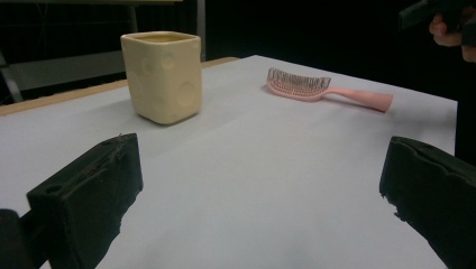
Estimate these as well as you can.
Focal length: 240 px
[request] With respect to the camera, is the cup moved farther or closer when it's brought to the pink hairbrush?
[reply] Farther
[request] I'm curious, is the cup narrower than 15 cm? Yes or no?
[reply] Yes
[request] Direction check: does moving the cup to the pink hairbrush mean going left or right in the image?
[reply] Right
